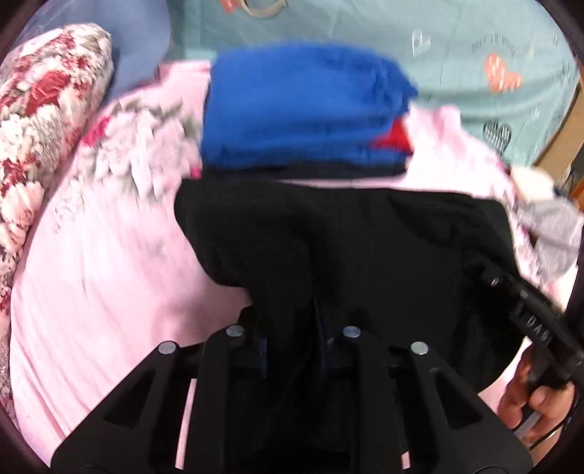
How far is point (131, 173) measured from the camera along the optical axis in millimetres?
187

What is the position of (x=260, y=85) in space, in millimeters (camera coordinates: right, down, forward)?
(-25, -121, 156)

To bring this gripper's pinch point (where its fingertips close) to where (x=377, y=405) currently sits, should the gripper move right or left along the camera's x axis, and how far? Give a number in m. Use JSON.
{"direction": "right", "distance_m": 0.023}

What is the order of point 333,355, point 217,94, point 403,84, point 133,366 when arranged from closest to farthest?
point 333,355, point 133,366, point 217,94, point 403,84

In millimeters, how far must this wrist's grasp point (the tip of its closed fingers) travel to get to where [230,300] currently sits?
56

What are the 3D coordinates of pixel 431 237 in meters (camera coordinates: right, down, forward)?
(0.124, 0.004, 0.171)

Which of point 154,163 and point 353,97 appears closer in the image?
point 353,97

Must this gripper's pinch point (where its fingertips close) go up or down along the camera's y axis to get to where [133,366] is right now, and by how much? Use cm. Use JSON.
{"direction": "down", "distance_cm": 6.7}

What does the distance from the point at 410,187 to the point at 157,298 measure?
0.303m

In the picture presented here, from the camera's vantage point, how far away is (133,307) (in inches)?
5.36

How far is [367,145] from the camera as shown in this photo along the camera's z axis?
0.194 metres

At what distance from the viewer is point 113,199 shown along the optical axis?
0.171 meters

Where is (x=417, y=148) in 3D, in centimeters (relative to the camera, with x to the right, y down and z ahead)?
(20.0, -13.4, 29.8)

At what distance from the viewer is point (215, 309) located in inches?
6.04

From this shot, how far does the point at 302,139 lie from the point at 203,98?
7.35 inches

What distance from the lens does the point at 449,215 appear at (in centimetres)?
17.9

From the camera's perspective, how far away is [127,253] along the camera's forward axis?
0.154 metres

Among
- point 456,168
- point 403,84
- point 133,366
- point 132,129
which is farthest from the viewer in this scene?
point 456,168

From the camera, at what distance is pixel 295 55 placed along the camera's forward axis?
0.178 meters

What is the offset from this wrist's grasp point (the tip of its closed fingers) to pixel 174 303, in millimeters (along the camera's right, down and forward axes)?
(-88, 20, 17)

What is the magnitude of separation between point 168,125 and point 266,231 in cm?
19.5

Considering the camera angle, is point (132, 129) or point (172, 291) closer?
point (172, 291)

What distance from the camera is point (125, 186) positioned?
0.180 meters

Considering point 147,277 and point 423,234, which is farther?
point 423,234

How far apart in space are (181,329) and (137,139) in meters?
0.215

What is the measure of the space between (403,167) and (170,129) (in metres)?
0.282

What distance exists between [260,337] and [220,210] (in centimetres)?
8.6
